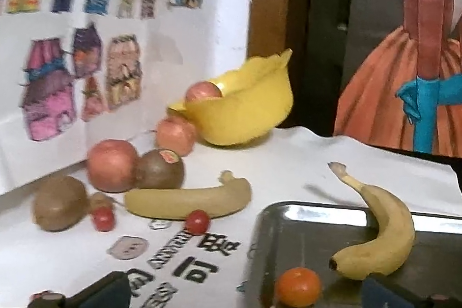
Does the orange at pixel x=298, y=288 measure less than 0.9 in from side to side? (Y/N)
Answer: N.
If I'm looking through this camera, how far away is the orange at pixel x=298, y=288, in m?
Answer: The depth is 0.262 m.
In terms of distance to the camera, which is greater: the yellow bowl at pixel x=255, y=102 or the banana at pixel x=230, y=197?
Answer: It's the yellow bowl.
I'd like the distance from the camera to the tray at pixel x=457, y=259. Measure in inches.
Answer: That's 13.1 in.
